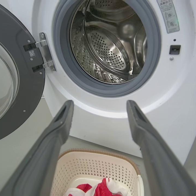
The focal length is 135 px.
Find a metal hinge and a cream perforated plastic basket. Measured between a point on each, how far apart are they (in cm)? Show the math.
Metal hinge: pixel (45, 51), depth ≈ 48.6 cm
Cream perforated plastic basket: pixel (98, 166), depth ≈ 53.9 cm
Offset across the image ≈ 48.3 cm
Depth offset = 53.9 - 48.6 = 5.3 cm
Straight-line distance = sqrt(offset across the image^2 + depth offset^2) = sqrt(48.3^2 + 5.3^2) = 48.6 cm
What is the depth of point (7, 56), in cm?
40.2
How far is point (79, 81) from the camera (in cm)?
52.5
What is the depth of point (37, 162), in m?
0.065
